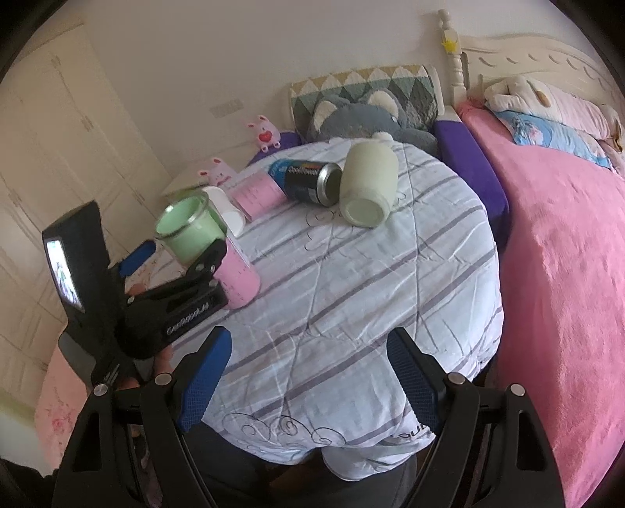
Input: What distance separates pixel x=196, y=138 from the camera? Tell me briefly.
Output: Somewhere near 1.48 m.
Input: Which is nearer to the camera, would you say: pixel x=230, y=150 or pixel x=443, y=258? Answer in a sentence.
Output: Pixel x=443, y=258 is in front.
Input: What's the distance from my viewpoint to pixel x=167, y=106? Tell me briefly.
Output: 1.26 m, roughly.
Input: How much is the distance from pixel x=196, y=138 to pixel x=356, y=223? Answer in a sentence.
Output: I'd say 1.74 m.
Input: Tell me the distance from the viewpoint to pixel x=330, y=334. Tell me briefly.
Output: Around 0.22 m.
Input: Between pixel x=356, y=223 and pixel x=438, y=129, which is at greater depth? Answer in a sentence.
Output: That's pixel x=438, y=129.
